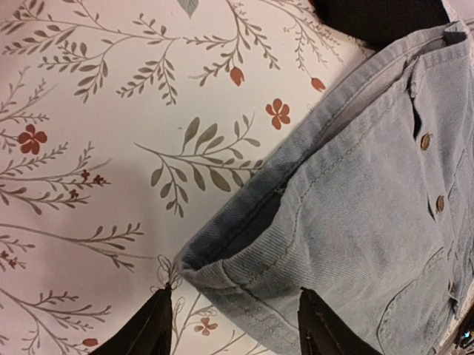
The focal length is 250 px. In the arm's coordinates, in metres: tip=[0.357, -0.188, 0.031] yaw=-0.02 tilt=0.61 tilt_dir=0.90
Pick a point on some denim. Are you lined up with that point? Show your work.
Denim: pixel (356, 214)
Spot straight below the gripper: (221, 286)
Gap right in the picture ≈ 0.087 m
Gap up in the picture ≈ 0.028 m
Picture right, in the arm's axes = (cos(yaw), sin(yaw)) = (cos(-0.02), sin(-0.02)) = (1.000, -0.020)
Picture up, in the arm's axes = (-sin(yaw), cos(yaw)) = (0.020, 1.000)
Move = gap right × picture right + gap up × picture up = 0.087 × (1.000, -0.020) + 0.028 × (0.020, 1.000) = (0.088, 0.026) m
Target = tip + move = (0.357, -0.188) + (0.088, 0.026) = (0.445, -0.162) m
Length of the move = √(0.088² + 0.026²) = 0.092 m
Lined up (within 0.02 m)? 0.092 ≥ 0.02, so no
